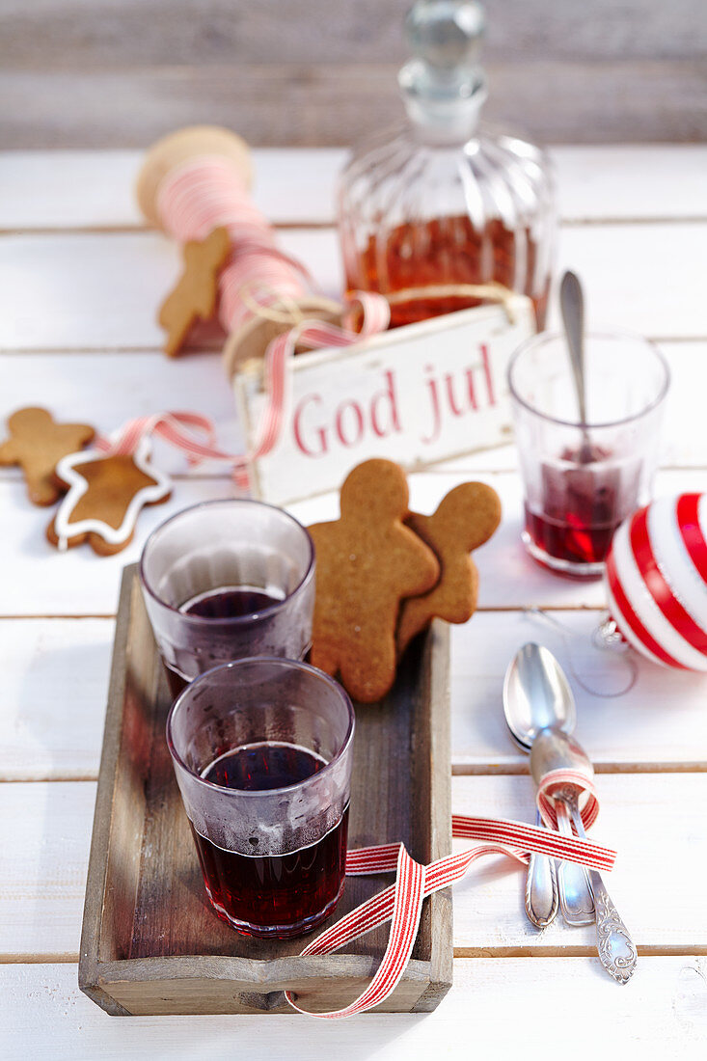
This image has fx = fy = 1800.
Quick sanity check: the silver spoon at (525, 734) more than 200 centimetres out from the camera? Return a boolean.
False
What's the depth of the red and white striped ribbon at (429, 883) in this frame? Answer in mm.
Around 699 millimetres
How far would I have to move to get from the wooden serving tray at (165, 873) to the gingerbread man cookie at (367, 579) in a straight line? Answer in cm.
Around 15.9 centimetres
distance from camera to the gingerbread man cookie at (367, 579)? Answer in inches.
Around 31.7 inches
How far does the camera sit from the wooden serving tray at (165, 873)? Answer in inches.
Around 29.4 inches
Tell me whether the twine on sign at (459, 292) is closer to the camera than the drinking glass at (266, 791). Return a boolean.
False
